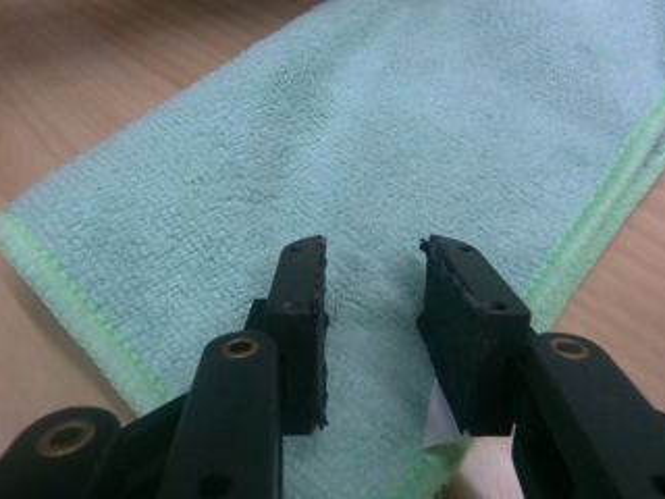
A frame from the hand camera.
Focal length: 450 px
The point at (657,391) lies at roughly 10 cm from the camera.
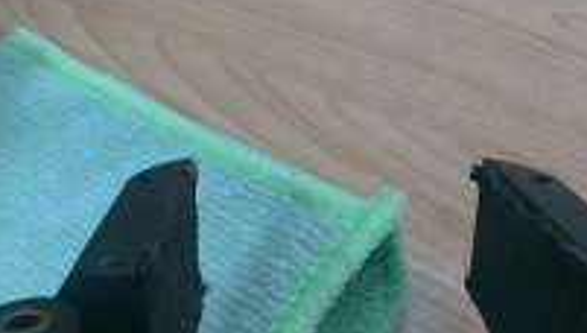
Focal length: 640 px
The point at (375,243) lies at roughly 9 cm from the camera.
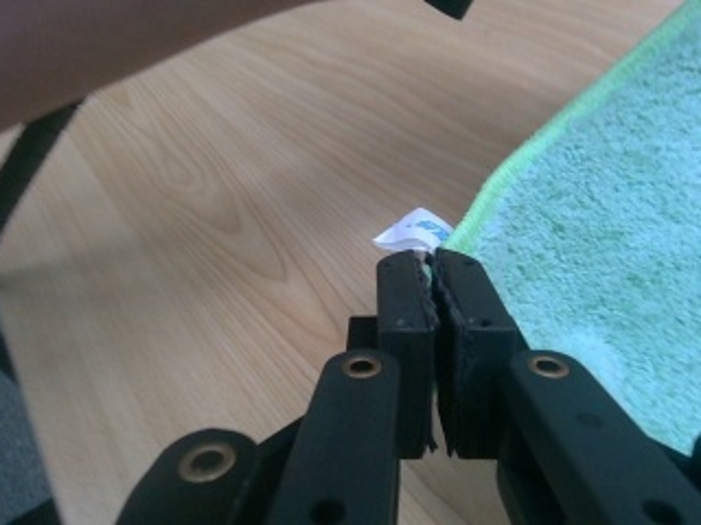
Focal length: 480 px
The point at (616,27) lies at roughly 28 cm from the camera.
